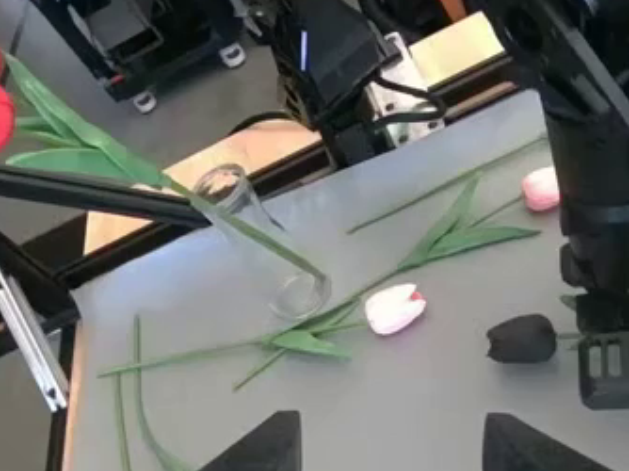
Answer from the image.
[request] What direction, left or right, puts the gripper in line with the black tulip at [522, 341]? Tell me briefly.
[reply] Right.
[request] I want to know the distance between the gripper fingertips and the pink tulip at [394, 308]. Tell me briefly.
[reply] 36.8 centimetres away.
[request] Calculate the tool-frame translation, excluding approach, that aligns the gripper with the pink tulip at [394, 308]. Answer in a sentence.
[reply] It's 3.1 centimetres right and 9.6 centimetres down in the gripper's frame.
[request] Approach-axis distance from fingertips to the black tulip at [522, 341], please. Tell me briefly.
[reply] 28.9 centimetres along the approach axis.
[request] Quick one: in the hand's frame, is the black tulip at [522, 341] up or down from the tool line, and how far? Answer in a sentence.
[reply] The gripper should go 9.8 centimetres down.
